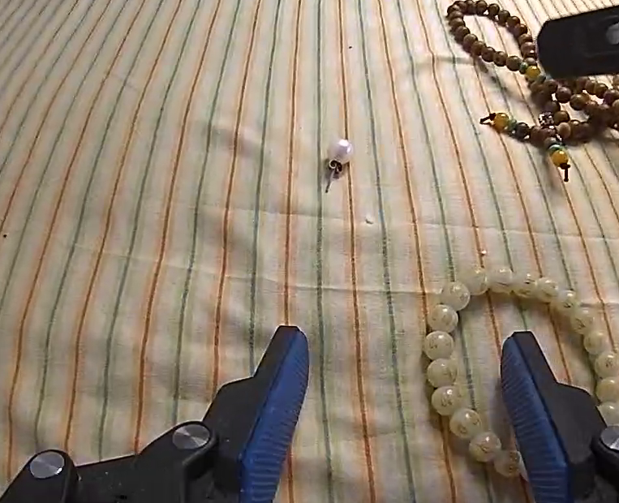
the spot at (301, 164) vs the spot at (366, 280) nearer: spot at (366, 280)
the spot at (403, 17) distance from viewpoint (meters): 0.208
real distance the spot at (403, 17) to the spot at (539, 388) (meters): 0.180
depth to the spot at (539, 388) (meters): 0.088
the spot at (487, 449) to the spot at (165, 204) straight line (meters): 0.111
